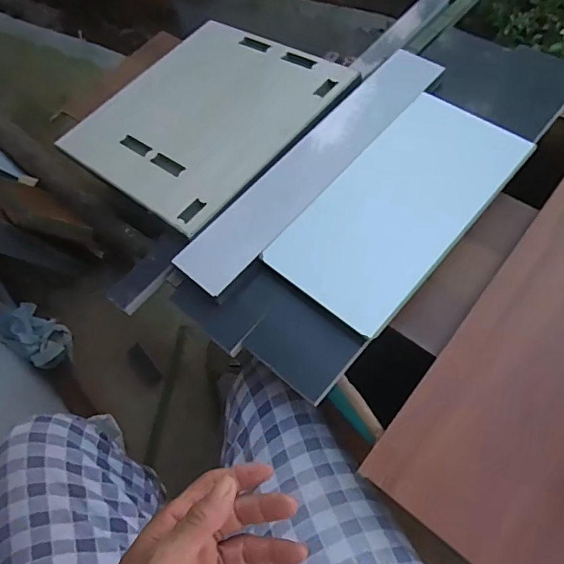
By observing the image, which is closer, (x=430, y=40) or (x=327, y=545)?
(x=327, y=545)

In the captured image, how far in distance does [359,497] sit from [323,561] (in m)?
0.065

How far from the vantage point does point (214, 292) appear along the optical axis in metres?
0.485

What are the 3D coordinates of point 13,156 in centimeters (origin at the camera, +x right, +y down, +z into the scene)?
(-74.9, -35.1, 134.4)

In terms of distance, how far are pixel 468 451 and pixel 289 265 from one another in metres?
0.240

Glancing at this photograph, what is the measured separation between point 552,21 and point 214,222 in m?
1.304

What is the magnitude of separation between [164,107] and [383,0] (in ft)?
4.480

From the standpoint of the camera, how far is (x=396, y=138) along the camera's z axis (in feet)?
1.835

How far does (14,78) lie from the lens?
143.4cm

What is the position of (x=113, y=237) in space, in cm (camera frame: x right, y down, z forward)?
(-42.0, -11.2, 120.0)

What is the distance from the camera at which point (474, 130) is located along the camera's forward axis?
1.806ft

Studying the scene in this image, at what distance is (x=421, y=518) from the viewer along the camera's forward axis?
397 mm

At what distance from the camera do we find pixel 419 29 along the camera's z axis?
68.4 centimetres

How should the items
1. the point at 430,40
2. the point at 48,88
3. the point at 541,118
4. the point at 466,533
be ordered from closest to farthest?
the point at 466,533, the point at 541,118, the point at 430,40, the point at 48,88

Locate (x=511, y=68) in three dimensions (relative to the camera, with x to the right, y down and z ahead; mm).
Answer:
(299, -279, 620)

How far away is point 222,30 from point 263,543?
27.33 inches

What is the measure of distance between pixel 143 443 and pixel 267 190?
0.726 meters

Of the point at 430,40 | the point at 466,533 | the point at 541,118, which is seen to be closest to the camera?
the point at 466,533

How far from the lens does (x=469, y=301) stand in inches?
18.76

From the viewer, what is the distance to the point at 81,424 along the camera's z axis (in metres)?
0.559

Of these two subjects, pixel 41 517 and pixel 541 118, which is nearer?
pixel 41 517

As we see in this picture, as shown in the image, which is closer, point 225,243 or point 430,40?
point 225,243

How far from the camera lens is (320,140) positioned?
0.564m
